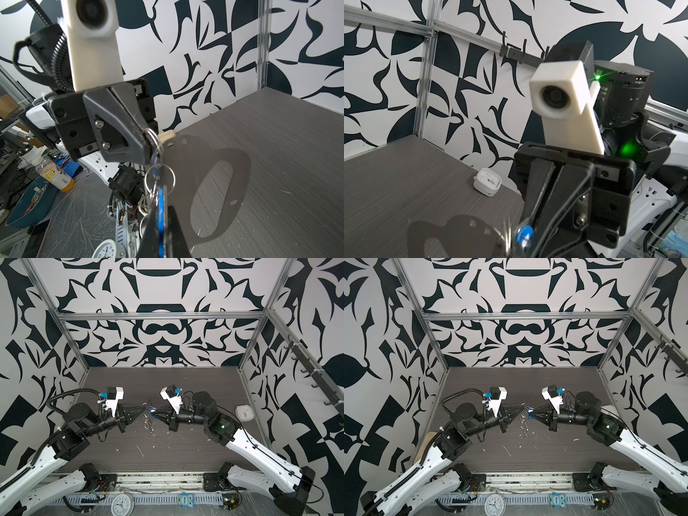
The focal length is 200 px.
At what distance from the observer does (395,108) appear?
783 millimetres

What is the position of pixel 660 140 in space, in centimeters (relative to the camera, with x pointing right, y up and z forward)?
(19.1, -1.5, 27.6)

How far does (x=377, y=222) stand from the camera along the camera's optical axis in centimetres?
47.6

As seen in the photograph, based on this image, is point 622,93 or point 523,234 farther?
point 622,93

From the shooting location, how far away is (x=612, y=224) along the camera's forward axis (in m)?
0.163

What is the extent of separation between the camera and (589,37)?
2.129 ft

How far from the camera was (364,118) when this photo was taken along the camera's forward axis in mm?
671

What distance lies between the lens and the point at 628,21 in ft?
2.006

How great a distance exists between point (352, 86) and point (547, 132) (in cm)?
68.8

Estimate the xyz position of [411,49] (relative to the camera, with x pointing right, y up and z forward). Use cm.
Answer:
(-40.1, 28.2, 75.8)

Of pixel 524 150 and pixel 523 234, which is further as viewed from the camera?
pixel 524 150

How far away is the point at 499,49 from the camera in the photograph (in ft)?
2.357

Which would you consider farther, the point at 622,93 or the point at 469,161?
the point at 469,161

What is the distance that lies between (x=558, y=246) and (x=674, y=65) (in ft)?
2.178

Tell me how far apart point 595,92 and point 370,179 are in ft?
2.250

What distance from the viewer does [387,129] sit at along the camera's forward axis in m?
0.776

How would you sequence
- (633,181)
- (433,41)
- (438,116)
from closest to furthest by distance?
1. (633,181)
2. (433,41)
3. (438,116)

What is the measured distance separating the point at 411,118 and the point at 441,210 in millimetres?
478

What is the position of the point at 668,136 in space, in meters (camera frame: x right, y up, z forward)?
(0.211, -0.011, 0.290)

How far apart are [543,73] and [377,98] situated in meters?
0.759

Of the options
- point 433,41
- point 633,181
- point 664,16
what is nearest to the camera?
point 633,181

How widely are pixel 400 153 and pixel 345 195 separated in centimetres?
24.5

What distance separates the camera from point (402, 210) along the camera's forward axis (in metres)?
0.529
